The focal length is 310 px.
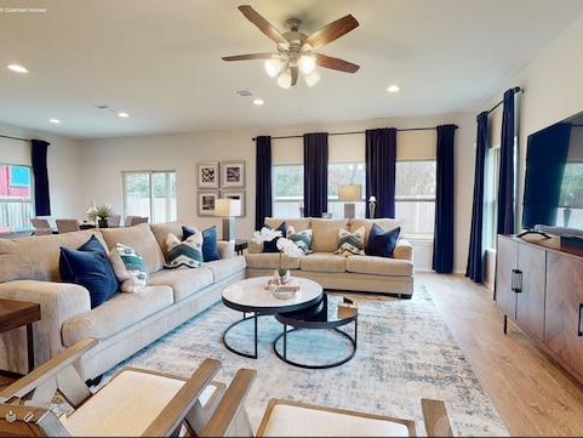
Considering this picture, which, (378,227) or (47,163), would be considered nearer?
(378,227)

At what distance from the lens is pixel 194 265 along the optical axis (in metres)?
3.40

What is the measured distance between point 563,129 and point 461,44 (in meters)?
1.22

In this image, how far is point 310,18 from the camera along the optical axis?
7.97 ft

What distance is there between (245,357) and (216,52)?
2.74 meters

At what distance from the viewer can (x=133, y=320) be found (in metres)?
2.29

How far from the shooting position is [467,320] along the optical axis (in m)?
2.94

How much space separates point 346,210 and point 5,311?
430 centimetres

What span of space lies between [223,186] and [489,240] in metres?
4.75

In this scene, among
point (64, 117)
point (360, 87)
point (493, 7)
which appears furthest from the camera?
point (64, 117)

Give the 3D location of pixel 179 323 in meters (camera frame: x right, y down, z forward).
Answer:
(-0.98, 0.92, 2.80)

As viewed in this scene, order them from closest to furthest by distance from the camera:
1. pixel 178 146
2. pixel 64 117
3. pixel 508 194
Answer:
pixel 508 194
pixel 64 117
pixel 178 146

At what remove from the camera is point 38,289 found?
203cm

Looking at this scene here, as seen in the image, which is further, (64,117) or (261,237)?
(64,117)

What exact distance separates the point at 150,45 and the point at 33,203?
5.36m

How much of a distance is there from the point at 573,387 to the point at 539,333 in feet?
1.20

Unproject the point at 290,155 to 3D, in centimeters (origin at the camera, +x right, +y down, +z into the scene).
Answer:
(0, -118, 583)

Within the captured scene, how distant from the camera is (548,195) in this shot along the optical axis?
88.6 inches

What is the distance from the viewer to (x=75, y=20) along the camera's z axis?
2.51 metres

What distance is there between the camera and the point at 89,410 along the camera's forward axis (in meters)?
0.90

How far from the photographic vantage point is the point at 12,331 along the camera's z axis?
2.07 meters

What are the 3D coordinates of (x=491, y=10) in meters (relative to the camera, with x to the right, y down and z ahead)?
(1.49, -1.55, 2.22)
